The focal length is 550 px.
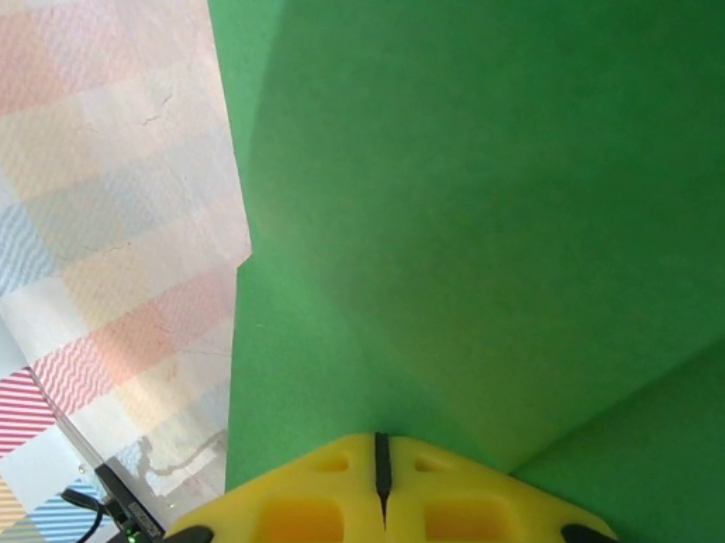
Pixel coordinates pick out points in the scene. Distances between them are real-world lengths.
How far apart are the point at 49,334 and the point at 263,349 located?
304mm

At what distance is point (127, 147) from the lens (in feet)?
0.381

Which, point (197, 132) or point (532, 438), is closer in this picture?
point (532, 438)

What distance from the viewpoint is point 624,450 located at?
0.062 m

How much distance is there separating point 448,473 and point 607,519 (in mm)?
20

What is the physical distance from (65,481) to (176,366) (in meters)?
0.651

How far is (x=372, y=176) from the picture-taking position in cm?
6.8

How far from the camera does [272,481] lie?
7.4cm

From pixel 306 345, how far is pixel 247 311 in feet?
0.044

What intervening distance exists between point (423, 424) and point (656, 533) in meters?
0.033

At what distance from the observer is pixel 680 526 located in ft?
0.201

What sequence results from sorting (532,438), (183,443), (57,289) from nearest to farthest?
(532,438)
(183,443)
(57,289)

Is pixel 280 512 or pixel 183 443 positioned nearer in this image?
pixel 280 512

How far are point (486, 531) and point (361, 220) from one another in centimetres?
4.3

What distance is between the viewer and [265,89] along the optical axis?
7.2 centimetres

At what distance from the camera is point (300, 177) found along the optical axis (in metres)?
0.075

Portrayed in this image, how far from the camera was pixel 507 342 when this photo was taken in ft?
0.217

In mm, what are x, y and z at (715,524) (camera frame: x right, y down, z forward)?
(38, 27, 58)

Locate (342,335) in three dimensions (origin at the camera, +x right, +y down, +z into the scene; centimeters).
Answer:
(-0.3, 1.0, 8.7)

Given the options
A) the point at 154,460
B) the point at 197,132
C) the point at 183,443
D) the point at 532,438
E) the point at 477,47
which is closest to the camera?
the point at 477,47

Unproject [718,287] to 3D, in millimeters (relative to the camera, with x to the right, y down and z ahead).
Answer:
(32, 1, 48)

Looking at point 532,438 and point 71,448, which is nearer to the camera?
point 532,438

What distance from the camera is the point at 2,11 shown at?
0.433ft
